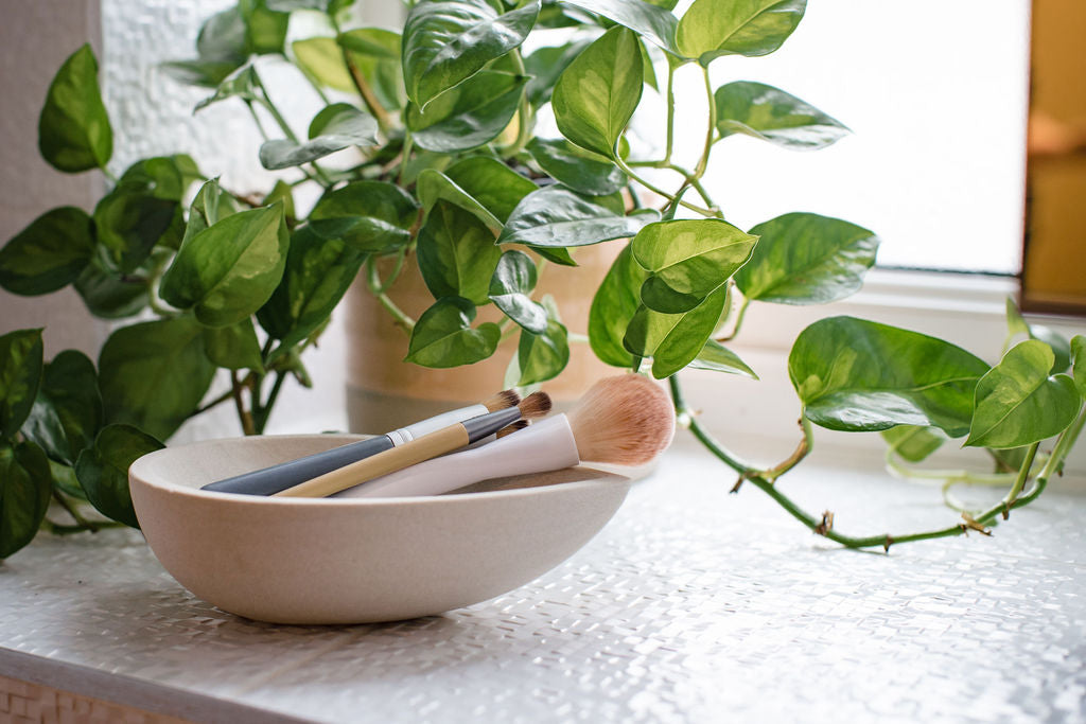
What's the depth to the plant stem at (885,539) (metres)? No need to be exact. 0.71 m
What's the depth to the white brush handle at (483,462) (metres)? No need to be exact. 0.61 m
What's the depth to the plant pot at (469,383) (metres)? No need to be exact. 0.78 m
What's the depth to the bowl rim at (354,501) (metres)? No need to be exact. 0.55 m
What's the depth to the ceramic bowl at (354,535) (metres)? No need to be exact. 0.55 m
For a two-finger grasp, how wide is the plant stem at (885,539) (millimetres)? 5 mm
